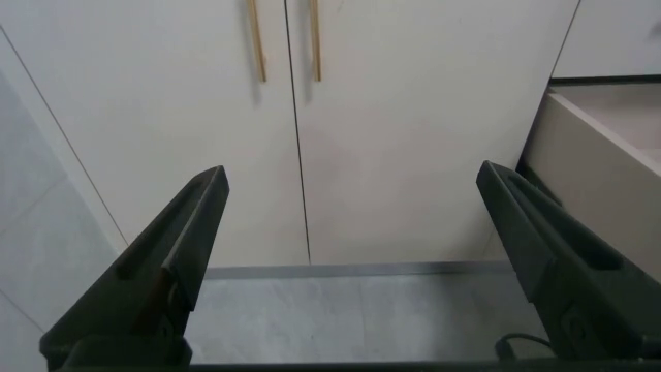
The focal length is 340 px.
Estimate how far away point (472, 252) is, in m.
0.794
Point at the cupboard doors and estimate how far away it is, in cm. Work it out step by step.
Location: (414, 114)
Edge pixels: (298, 132), (527, 132)
Size in pixels = 527 - 298 = 229 px
Physical size ≈ 40.1 cm
Distance = focal length * physical size / size in pixels = 340 * 40.1 / 229 = 59.5 cm
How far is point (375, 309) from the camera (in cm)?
82.6
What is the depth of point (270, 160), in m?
0.620
